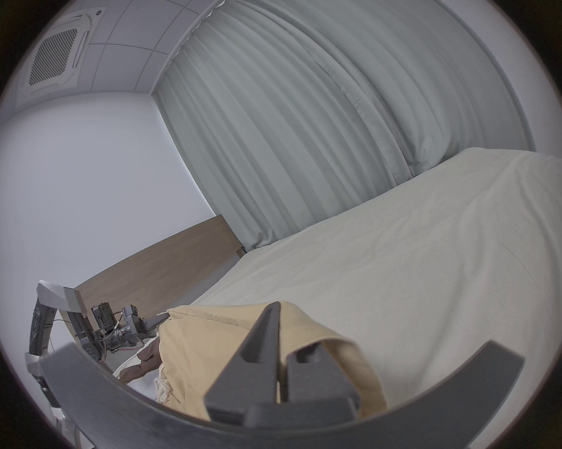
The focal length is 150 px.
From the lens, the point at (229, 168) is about 1243 mm away.
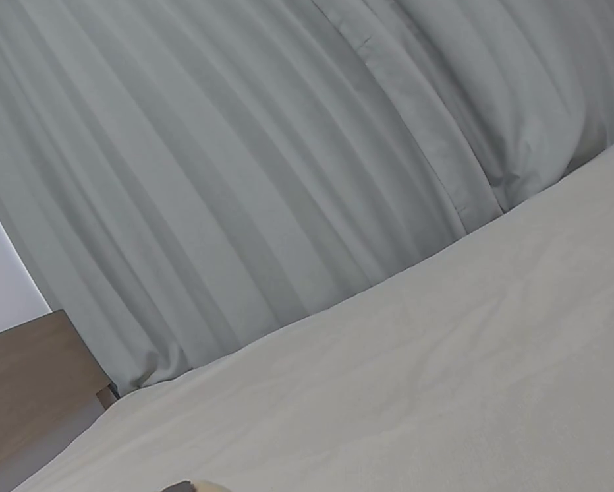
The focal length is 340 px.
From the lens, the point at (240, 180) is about 1018 mm away.
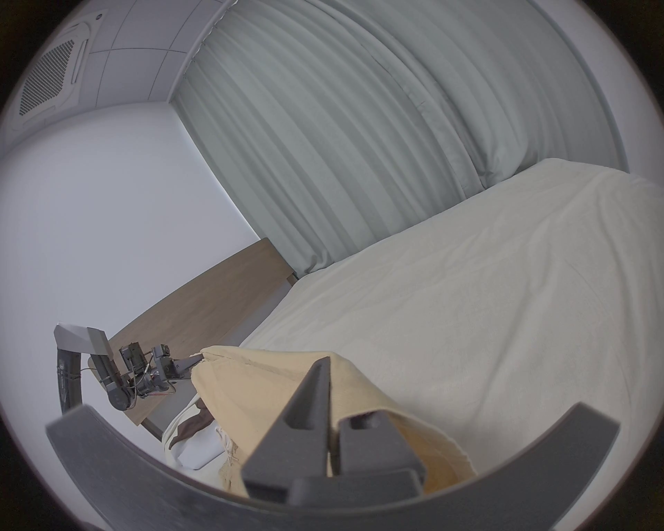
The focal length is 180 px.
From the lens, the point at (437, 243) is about 617 mm away.
